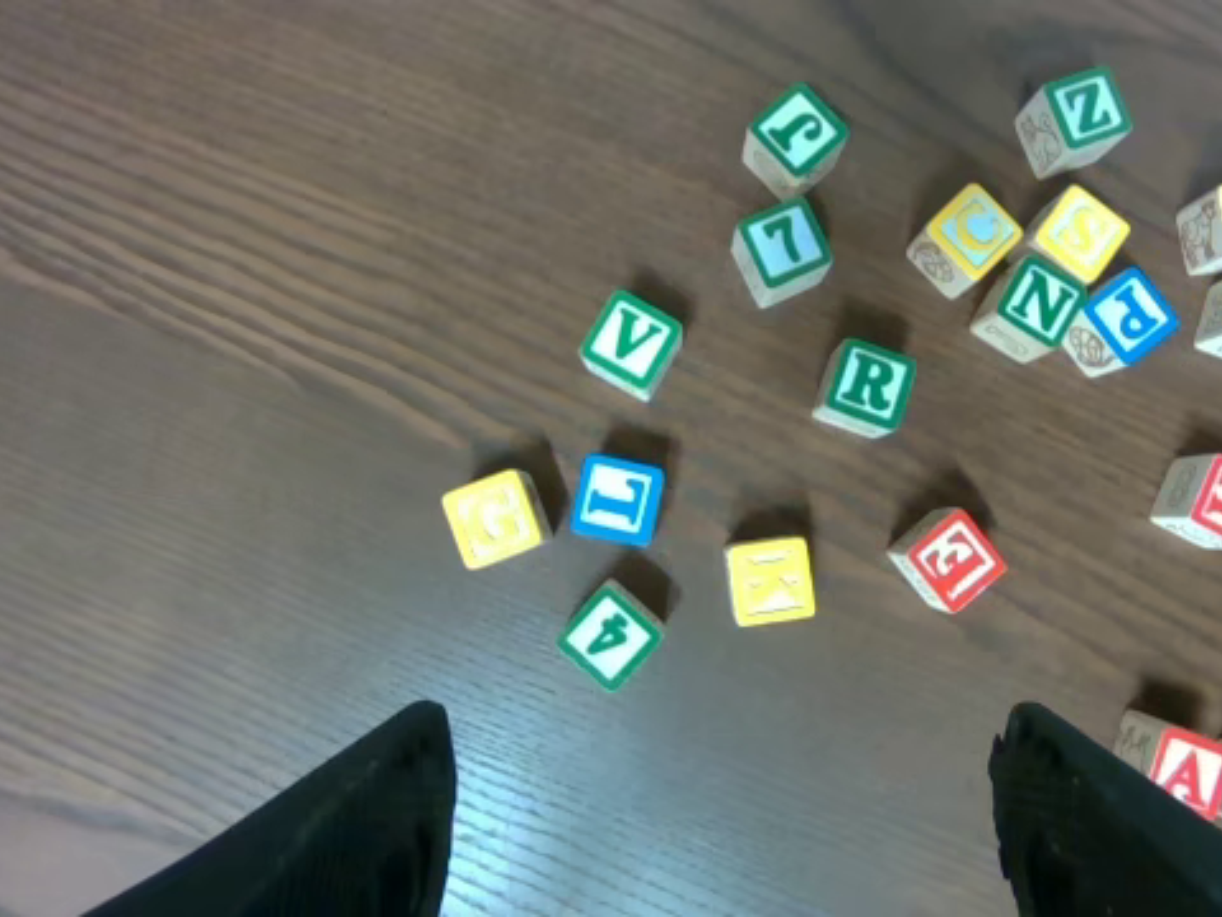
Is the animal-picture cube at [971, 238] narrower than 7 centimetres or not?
yes

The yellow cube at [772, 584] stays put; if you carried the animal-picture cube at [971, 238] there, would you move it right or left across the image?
left

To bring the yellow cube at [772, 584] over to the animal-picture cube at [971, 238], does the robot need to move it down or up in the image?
up

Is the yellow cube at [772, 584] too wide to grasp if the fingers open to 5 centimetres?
no

